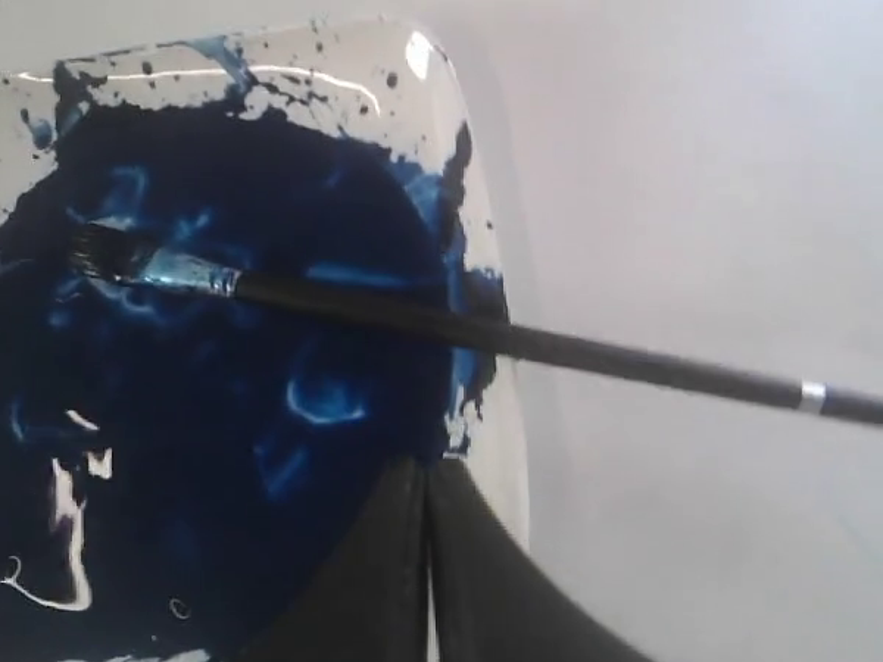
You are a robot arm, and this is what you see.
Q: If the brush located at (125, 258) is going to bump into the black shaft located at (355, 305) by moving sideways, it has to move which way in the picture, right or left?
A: Right
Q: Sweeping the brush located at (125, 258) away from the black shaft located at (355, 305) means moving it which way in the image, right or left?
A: Left
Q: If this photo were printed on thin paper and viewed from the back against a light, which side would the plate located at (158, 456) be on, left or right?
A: Right
